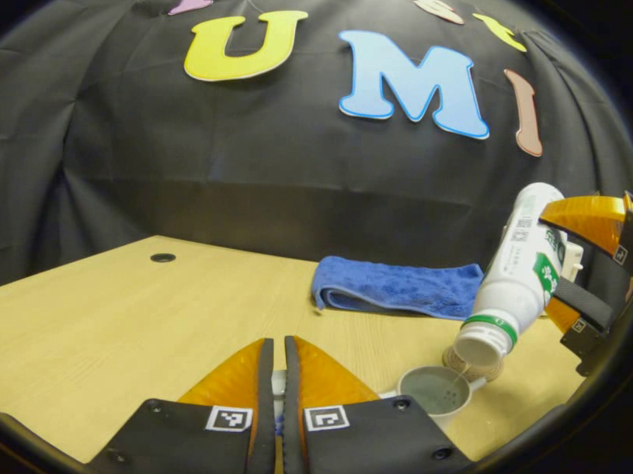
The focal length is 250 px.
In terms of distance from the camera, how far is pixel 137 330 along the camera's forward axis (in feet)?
0.791

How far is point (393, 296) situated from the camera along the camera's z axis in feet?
1.379

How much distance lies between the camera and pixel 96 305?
0.844 feet

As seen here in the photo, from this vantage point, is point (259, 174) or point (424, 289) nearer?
point (424, 289)

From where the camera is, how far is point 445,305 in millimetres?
401

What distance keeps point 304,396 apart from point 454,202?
665mm

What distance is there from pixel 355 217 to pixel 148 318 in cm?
51.2

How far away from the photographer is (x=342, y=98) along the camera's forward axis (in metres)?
0.555

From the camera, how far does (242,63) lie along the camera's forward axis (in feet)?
1.717

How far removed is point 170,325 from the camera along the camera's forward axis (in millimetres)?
276

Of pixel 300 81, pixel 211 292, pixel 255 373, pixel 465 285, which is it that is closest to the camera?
pixel 255 373

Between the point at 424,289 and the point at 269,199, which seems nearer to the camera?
the point at 424,289

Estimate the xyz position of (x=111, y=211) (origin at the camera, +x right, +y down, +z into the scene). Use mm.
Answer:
(-657, -93, 609)

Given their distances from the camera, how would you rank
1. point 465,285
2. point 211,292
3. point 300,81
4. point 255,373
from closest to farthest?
point 255,373, point 211,292, point 465,285, point 300,81

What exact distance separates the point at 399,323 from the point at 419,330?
0.037m

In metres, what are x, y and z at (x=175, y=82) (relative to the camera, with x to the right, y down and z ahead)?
(-0.400, -0.530, 0.522)

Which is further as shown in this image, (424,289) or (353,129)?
(353,129)

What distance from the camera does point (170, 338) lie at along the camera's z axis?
0.813 feet

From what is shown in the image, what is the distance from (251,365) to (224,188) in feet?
1.963

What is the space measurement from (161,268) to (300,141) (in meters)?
0.474

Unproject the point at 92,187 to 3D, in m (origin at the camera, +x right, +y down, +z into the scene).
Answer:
(-0.711, -0.183, 0.549)

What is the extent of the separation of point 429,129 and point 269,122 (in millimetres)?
423

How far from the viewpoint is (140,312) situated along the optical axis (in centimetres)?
28.3
